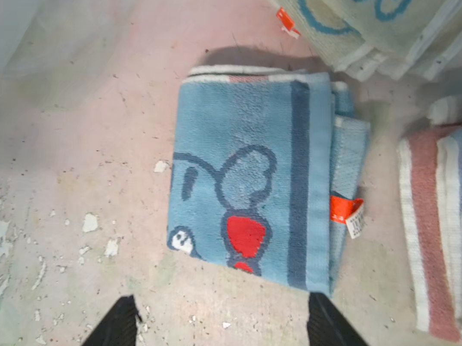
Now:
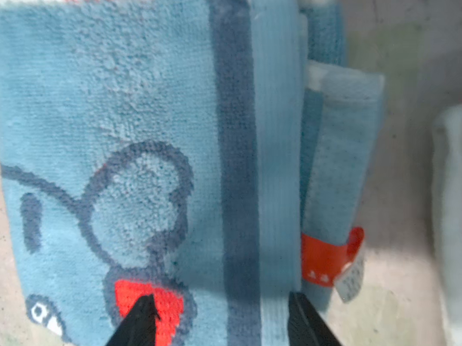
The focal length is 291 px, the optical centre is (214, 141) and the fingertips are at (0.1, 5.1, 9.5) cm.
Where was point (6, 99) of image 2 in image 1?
[191, 120]
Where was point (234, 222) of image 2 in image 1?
[296, 187]
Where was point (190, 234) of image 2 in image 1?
[273, 193]
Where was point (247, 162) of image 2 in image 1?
[304, 157]
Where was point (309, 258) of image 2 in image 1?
[333, 207]
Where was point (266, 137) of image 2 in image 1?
[314, 146]
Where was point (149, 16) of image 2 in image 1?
[265, 90]
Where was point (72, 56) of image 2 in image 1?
[229, 103]
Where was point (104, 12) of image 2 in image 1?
[246, 87]
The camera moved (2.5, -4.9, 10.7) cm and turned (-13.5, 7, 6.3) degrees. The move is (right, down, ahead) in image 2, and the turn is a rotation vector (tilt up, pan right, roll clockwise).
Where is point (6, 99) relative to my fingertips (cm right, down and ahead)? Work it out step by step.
Same point in image 1: (191, 120)
Lens distortion: small
Without the rotation = (191, 120) rotated by (13.5, -7, -6.3) degrees = (146, 52)
Shift in x = 146 − 6 = 140 px
Pixels from centre = 146 − 214 = -68 px
Depth = (focal length × move right − pixels from centre × move ahead) / shift = (291 × 2.5 − (-68) × 10.7) / 140 = (727.5 − (-727.6)) / 140 = 1455.1 / 140 = 10.4 cm
Right of the camera = (x − centre x) × depth / focal length = (6 − 214) × 10.4 / 291 = -7.4 cm
Down from the camera = (y − centre y) × depth / focal length = (99 − 141) × 10.4 / 291 = -1.5 cm
Offset = (right, down, depth) − fingertips = (-7.4, -1.5, 10.4) − (0.1, 5.1, 9.5) = (-7.5, -6.6, 0.9) cm
Between the fingers? no
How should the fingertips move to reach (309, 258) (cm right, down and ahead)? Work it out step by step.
Same point in image 1: (333, 207)
Lens distortion: small
Without the rotation = (333, 207) rotated by (13.5, -7, -6.3) degrees = (294, 125)
Shift in y = 125 − 258 = -133 px
Pixels from centre = 125 − 141 = -16 px
Depth = (focal length × move down − pixels from centre × move ahead) / shift = (291 × (-4.9) − (-16) × 10.7) / (-133) = (-1425.9 − (-171.2)) / (-133) = -1254.7 / (-133) = 9.4 cm
Right of the camera ≈ 3.1 cm
Down from the camera ≈ 3.6 cm
Offset = (right, down, depth) − fingertips = (3.1, 3.6, 9.4) − (0.1, 5.1, 9.5) = (3.0, -1.5, -0.1) cm
Between the fingers? maybe
